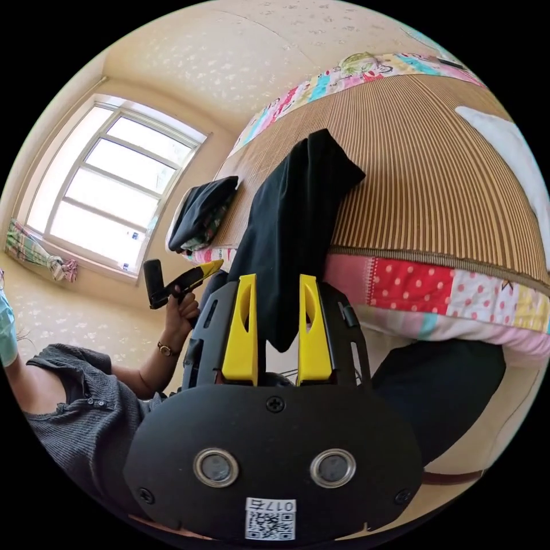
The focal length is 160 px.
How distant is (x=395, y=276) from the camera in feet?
0.580

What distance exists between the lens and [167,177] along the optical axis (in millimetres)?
1410

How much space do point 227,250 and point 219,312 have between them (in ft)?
1.538

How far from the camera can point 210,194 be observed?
0.583m

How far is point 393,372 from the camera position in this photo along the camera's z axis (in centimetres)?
21.1

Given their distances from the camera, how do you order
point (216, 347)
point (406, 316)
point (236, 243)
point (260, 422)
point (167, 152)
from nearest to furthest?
point (260, 422) < point (216, 347) < point (406, 316) < point (236, 243) < point (167, 152)

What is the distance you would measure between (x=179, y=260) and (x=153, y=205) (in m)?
0.736

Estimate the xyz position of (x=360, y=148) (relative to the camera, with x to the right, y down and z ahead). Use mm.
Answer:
(188, -293, 255)

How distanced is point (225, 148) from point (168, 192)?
0.879 m

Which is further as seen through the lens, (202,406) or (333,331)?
(333,331)

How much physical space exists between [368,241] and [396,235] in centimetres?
4.3

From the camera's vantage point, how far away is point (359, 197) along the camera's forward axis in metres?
0.233

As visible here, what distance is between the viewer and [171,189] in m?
1.362

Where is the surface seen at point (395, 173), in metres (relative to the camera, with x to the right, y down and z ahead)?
(0.206, -0.183, 0.192)

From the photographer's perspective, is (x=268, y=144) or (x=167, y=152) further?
(x=167, y=152)

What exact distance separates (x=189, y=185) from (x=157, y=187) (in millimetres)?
423

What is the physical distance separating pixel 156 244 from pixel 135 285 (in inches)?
19.60

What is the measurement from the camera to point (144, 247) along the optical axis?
1333mm

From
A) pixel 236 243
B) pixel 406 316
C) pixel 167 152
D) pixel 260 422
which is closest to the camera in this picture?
pixel 260 422

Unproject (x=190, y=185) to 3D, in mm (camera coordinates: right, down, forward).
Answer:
(-929, -1031, 1433)

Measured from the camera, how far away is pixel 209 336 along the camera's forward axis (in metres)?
0.073

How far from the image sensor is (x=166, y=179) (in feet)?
4.627
